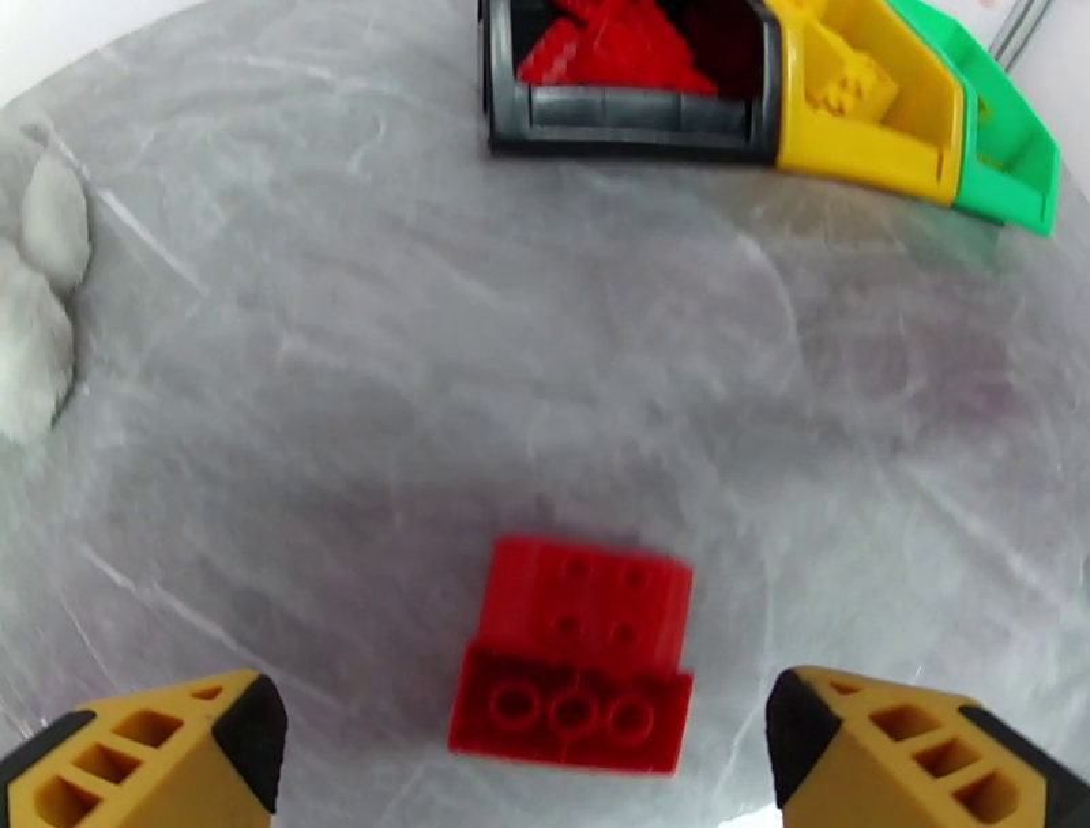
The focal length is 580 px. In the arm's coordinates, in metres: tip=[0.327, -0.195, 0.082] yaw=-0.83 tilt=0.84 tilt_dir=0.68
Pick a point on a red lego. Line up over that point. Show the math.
Red lego: at (523, 708)
Spot straight below the gripper: (524, 682)
Gap right in the picture: about 0.000 m
Gap up in the picture: about -0.008 m
Picture right, in the arm's axes = (cos(yaw), sin(yaw)) = (cos(-0.83), sin(-0.83)) = (0.675, -0.738)
Picture up, in the arm's axes = (-sin(yaw), cos(yaw)) = (0.738, 0.675)
Move = gap right * picture right + gap up * picture up = 0.000 * (0.675, -0.738) + (-0.008) * (0.738, 0.675) = (-0.006, -0.005) m
New position = tip + move = (0.327, -0.195) + (-0.006, -0.005) = (0.321, -0.200) m
Distance to move = sqrt((-0.006)^2 + (-0.005)^2) = 0.008 m
Lined up already (within 0.02 m)? 0.008 < 0.02, so yes
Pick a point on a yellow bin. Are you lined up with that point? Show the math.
Yellow bin: at (872, 101)
Spot straight below the gripper: (524, 682)
Gap right in the picture: about 0.187 m
Gap up in the picture: about 0.258 m
Picture right, in the arm's axes = (cos(yaw), sin(yaw)) = (cos(-0.83), sin(-0.83)) = (0.675, -0.738)
Picture up, in the arm's axes = (-sin(yaw), cos(yaw)) = (0.738, 0.675)
Move = gap right * picture right + gap up * picture up = 0.187 * (0.675, -0.738) + 0.258 * (0.738, 0.675) = (0.317, 0.036) m
New position = tip + move = (0.327, -0.195) + (0.317, 0.036) = (0.644, -0.159) m
Distance to move = sqrt(0.317^2 + 0.036^2) = 0.319 m
Lined up (within 0.02 m)? 0.319 >= 0.02, so no
